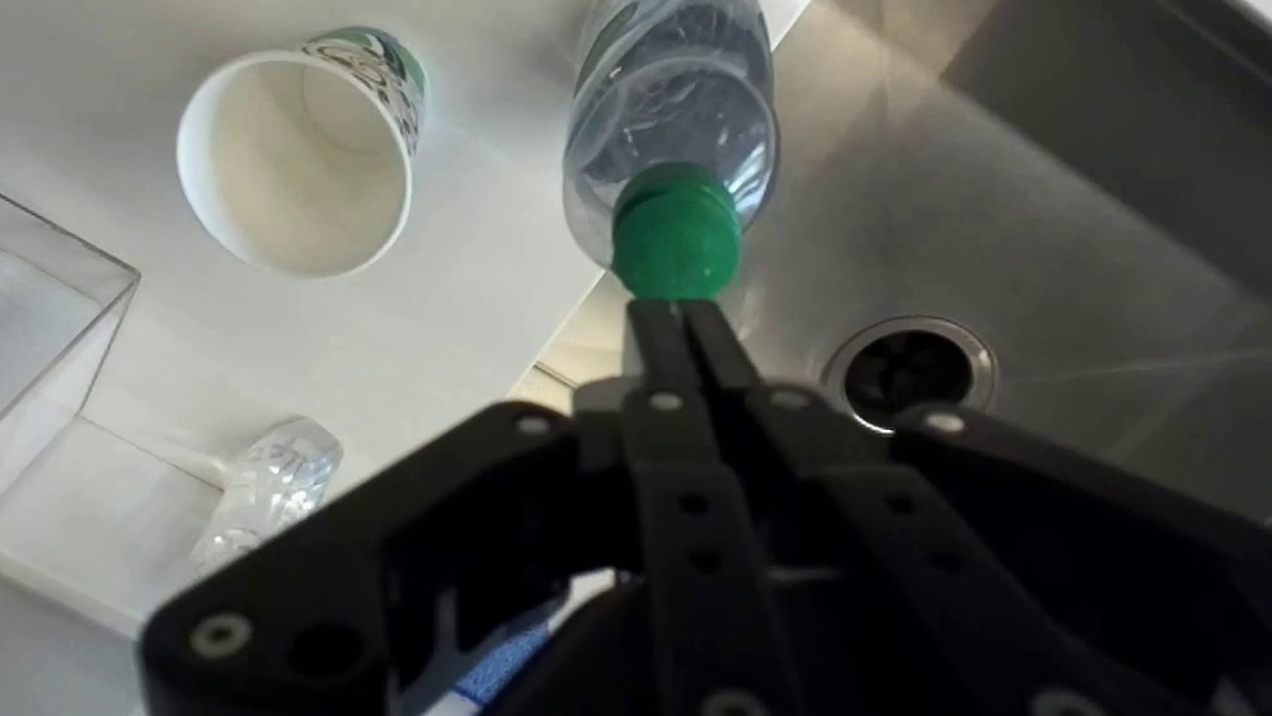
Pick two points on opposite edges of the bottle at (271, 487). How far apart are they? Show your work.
Actual span ≈ 10.0 cm
Opposite edges: (197, 563), (328, 431)
Span in the image = √((328 - 197)² + (563 - 431)²) = 186 px
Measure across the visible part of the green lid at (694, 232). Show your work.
Actual span ≈ 3.0 cm
Opposite edges: (613, 232), (740, 232)
Span in the image = 740 - 613 = 127 px
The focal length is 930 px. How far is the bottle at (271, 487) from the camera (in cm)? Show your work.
Depth = focal length × actual span / span in the image = 930 × 10.0 / 186 = 50.0 cm
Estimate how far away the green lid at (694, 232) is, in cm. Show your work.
Depth = focal length × actual span / span in the image = 930 × 3.0 / 127 = 22.0 cm
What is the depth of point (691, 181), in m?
0.227
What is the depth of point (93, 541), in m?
0.501
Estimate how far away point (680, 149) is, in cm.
24.2
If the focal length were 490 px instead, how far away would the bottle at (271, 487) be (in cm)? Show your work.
Depth = focal length × actual span / span in the image = 490 × 10.0 / 186 = 26.3 cm
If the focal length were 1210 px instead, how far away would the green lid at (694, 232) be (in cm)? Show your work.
Depth = focal length × actual span / span in the image = 1210 × 3.0 / 127 = 28.6 cm
